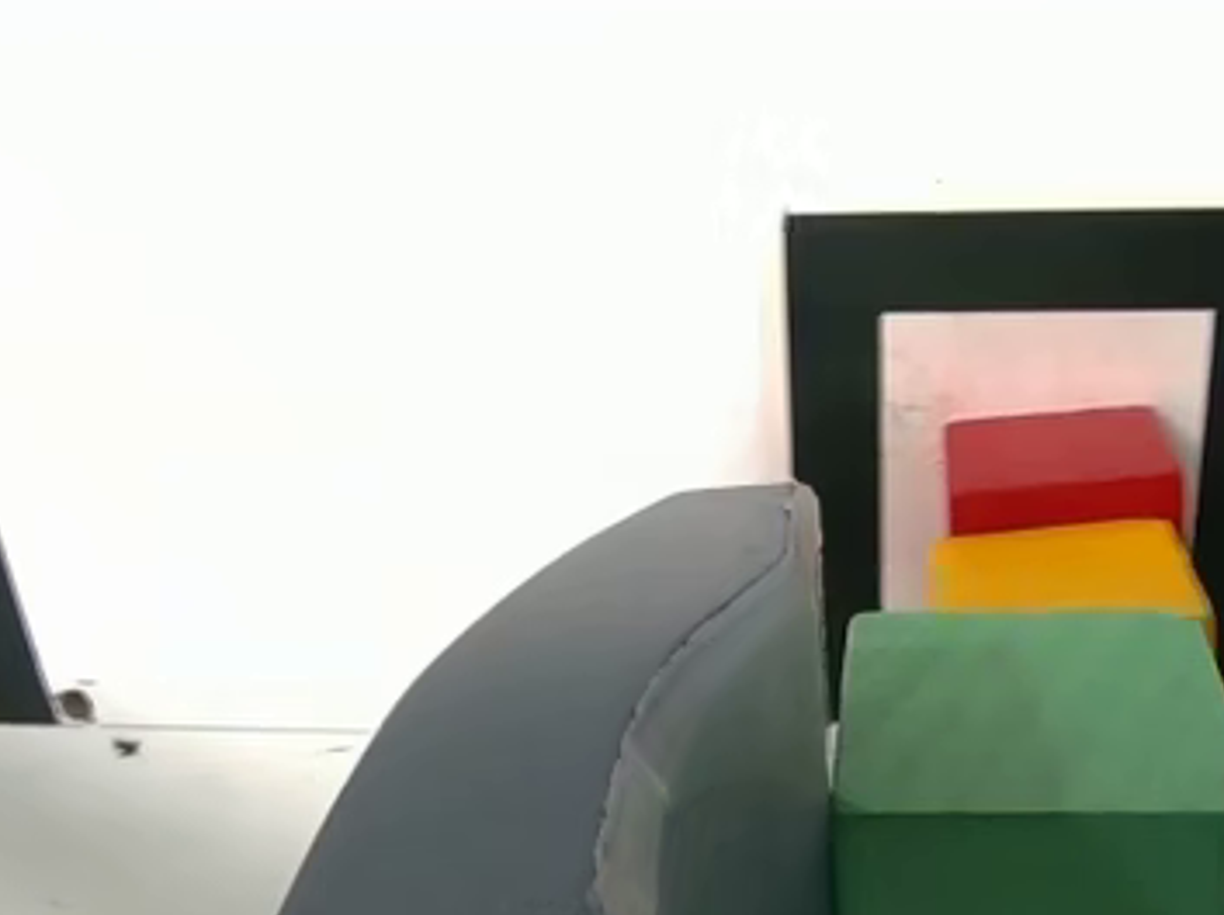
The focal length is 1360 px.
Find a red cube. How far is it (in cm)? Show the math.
Location: (1045, 466)
Edges: (948, 472), (1181, 469)
Size in the image = sqrt((1181 - 948)^2 + (472 - 469)^2) = 233 px
True size: about 3.9 cm
Distance = focal length * true size / size in the image = 1360 * 3.9 / 233 = 22.8 cm
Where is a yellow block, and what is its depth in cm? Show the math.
Location: (1097, 566)
Edges: (935, 549), (1200, 586)
Size in the image = sqrt((1200 - 935)^2 + (586 - 549)^2) = 268 px
True size: about 4.3 cm
Distance = focal length * true size / size in the image = 1360 * 4.3 / 268 = 21.8 cm
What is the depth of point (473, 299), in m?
0.257
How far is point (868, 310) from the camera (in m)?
0.253
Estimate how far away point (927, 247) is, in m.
0.247
